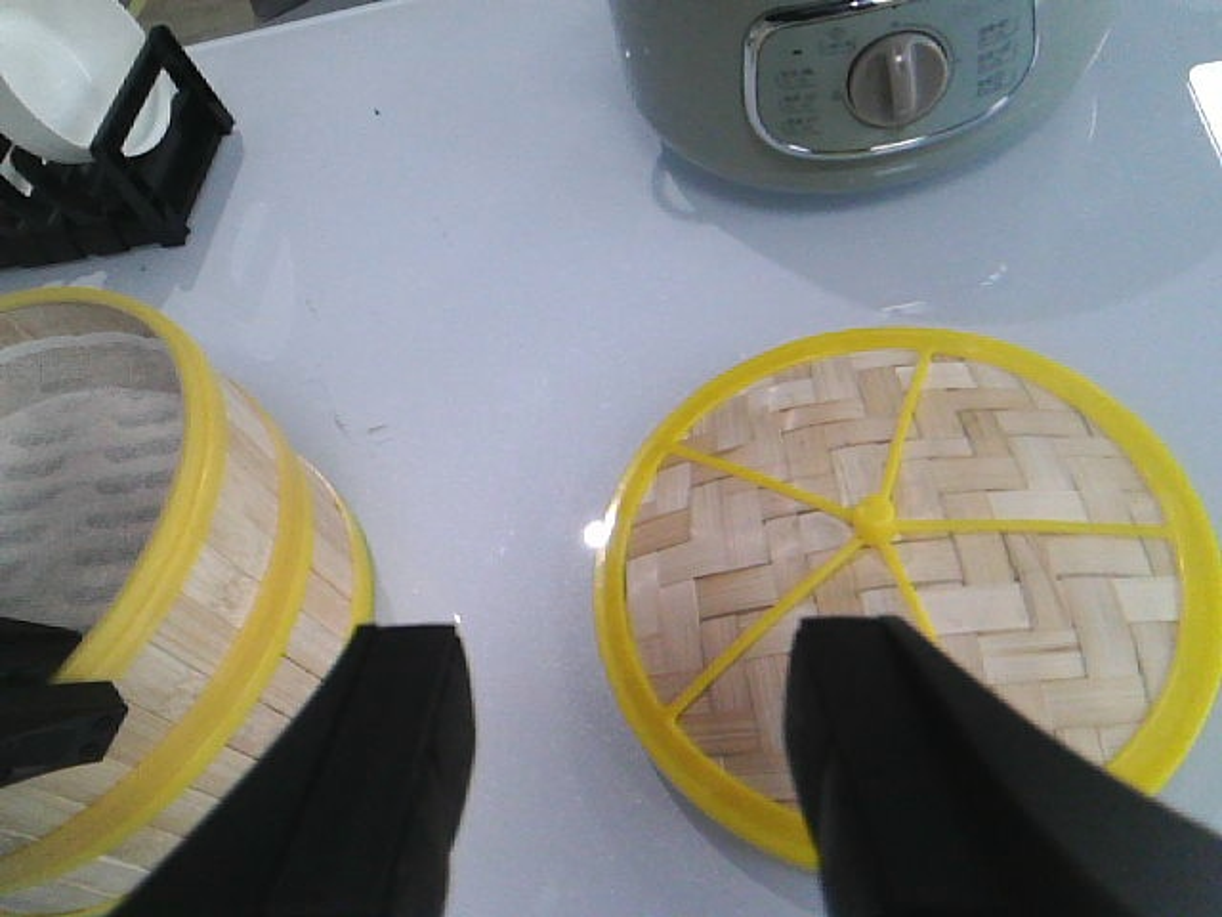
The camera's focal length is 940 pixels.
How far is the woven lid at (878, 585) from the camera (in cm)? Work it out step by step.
Actual span ≈ 21.8 cm
Opposite edges: (604, 646), (1204, 515)
Span in pixels = √((1204 − 604)² + (646 − 515)²) = 614 px
Depth = focal length × actual span / span in pixels = 940 × 21.8 / 614 = 33.4 cm
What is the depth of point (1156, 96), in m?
0.470
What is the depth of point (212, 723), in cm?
33.1
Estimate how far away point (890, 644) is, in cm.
9.9
